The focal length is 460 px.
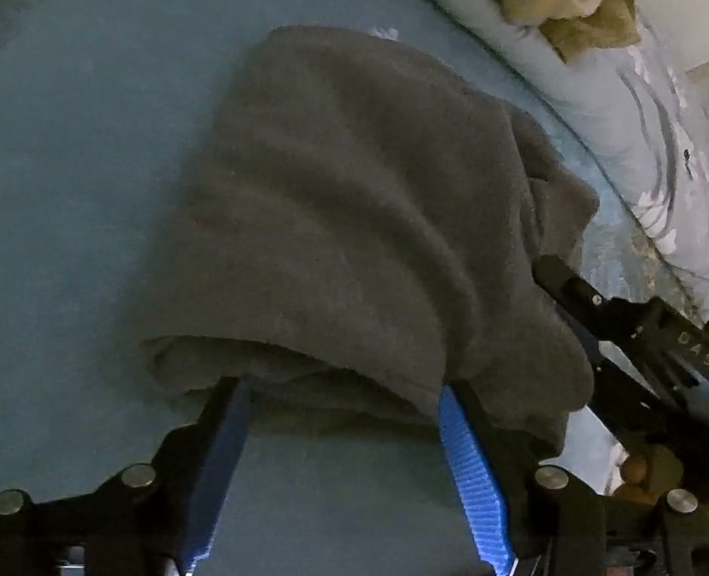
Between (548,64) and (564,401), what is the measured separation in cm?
35.6

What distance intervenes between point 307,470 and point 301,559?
4.8cm

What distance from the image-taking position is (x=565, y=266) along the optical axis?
218 millimetres

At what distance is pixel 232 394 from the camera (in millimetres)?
109

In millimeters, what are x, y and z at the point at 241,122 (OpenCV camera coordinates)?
(-54, -79, 208)

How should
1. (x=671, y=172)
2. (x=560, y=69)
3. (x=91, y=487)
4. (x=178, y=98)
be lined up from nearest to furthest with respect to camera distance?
(x=91, y=487)
(x=178, y=98)
(x=560, y=69)
(x=671, y=172)

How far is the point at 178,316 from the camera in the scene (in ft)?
0.542

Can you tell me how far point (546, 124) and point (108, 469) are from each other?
0.477 meters

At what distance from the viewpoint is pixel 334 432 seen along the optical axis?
0.744 feet

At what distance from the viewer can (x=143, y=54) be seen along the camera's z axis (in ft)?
0.673

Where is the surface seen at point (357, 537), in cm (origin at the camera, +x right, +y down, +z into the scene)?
(0.3, 13.4, 22.2)

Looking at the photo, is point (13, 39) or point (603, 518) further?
point (13, 39)

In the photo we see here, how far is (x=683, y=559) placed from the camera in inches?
2.16

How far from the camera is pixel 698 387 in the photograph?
6.18 inches

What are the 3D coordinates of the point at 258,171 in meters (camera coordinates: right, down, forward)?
(-0.042, -0.051, 0.196)

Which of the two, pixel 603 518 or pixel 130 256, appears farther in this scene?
pixel 130 256

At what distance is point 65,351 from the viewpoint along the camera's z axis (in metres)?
0.162

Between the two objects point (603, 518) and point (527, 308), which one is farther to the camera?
point (527, 308)

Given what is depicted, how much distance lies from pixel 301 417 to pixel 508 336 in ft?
0.353

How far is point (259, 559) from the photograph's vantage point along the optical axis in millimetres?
190

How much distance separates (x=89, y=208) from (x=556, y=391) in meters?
0.241

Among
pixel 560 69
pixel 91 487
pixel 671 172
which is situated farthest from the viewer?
pixel 671 172

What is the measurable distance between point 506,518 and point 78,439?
0.164 meters
